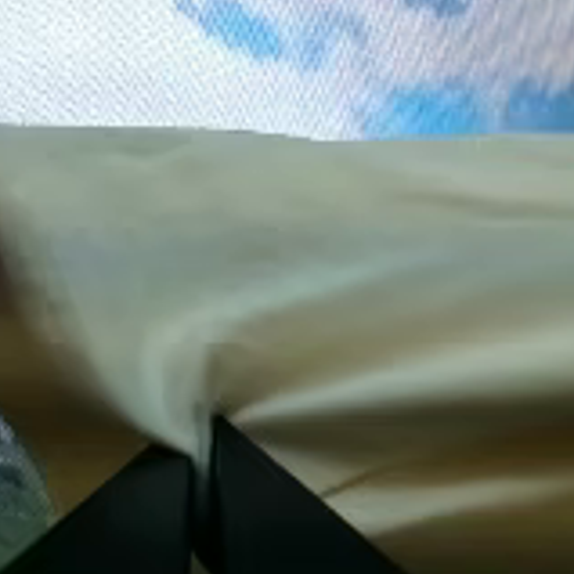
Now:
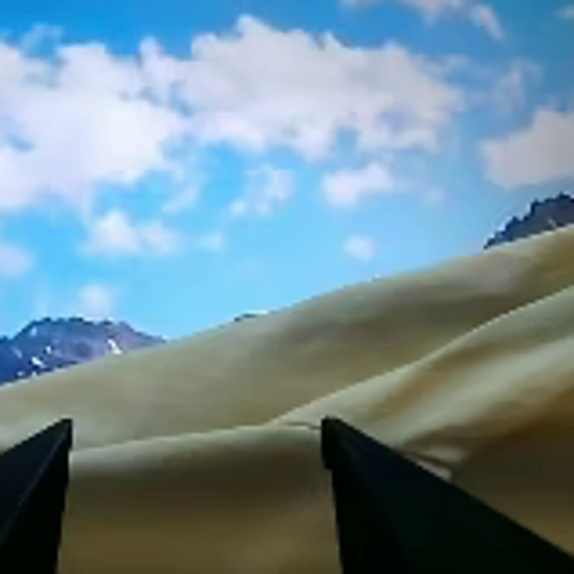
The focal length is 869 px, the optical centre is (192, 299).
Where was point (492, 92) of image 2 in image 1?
out of view
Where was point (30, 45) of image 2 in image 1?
out of view
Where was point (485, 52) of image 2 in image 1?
out of view
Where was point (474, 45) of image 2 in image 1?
out of view
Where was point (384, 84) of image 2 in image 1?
out of view
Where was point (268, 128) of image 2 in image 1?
out of view
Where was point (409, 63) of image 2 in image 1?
out of view
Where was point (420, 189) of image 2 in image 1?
out of view
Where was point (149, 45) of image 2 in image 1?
out of view
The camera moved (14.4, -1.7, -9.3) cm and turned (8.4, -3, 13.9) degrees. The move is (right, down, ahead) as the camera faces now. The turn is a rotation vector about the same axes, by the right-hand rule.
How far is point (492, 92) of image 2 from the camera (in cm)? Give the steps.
Same point in image 1: out of view, so can't triangulate
Estimated depth ~ 39.3 cm
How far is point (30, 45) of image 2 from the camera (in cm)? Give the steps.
Same point in image 1: out of view, so can't triangulate
Estimated depth ~ 38.4 cm
